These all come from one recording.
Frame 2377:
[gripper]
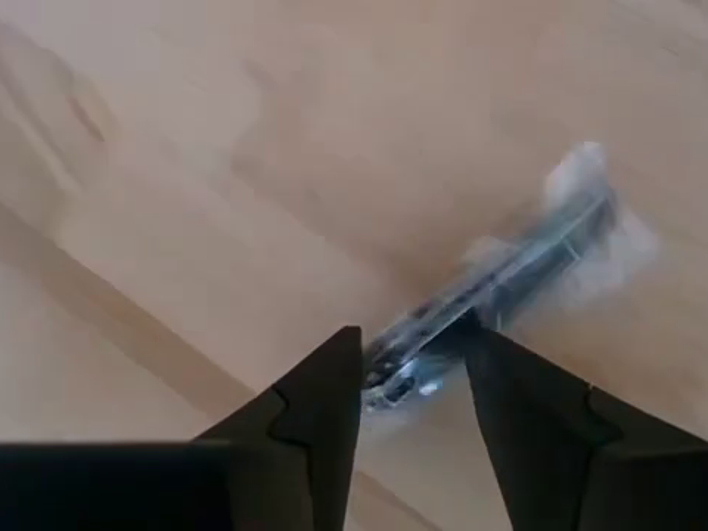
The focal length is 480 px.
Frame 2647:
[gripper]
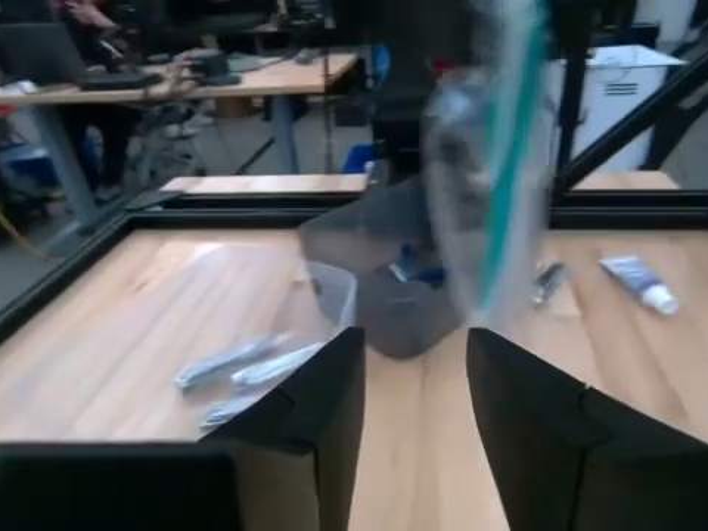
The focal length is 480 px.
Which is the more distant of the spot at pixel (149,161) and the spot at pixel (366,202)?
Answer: Of the spot at pixel (149,161) and the spot at pixel (366,202), the one with the larger depth is the spot at pixel (149,161).
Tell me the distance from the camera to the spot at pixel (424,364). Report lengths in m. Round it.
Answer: The spot at pixel (424,364) lies at roughly 0.38 m from the camera.
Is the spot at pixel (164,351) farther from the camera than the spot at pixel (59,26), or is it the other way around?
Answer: Comparing the spot at pixel (164,351) with the spot at pixel (59,26), the object at greater depth is the spot at pixel (59,26).
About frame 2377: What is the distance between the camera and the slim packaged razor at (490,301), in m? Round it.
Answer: The camera depth at the slim packaged razor at (490,301) is 0.10 m.
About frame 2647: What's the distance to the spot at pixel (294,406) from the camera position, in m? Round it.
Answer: The spot at pixel (294,406) is at a depth of 0.07 m.
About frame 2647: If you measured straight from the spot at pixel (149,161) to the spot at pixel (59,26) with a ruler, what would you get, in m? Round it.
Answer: Straight-line distance, the spot at pixel (149,161) to the spot at pixel (59,26): 1.08 m.
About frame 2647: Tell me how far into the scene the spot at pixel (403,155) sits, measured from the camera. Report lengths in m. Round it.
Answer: From the lens, the spot at pixel (403,155) is about 0.53 m away.
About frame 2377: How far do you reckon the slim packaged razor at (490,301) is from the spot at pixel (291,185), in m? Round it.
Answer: The distance from the slim packaged razor at (490,301) to the spot at pixel (291,185) is 0.05 m.
